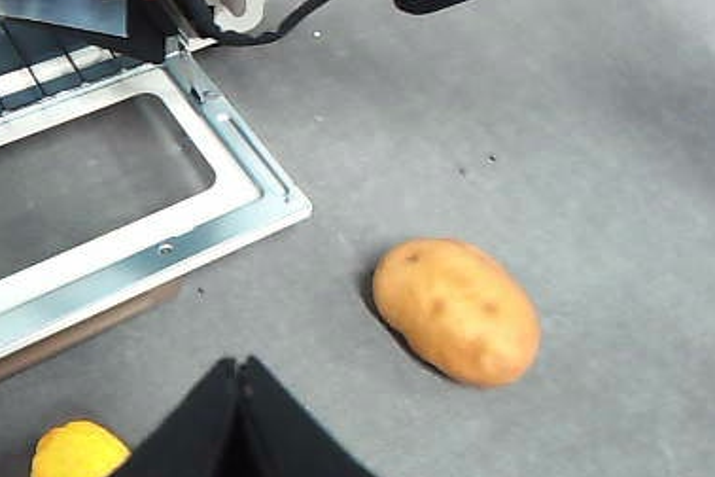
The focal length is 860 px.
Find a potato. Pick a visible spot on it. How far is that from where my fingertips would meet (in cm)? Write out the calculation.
Where the fingertips would meet: at (244, 419), depth ≈ 12.3 cm
Potato: at (460, 311), depth ≈ 43.2 cm
Forward = object depth − fingertip depth = 43.2 − 12.3 = 30.9 cm
Right of the fingertips ≈ 11.1 cm
Down from the fingertips ≈ 2.0 cm
Straight-line distance = √(forward² + right² + down²) = √(30.9² + 11.1² + 2.0²) = 32.9 cm
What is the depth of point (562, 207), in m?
0.54
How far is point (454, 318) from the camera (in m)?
0.43
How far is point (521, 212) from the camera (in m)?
0.54
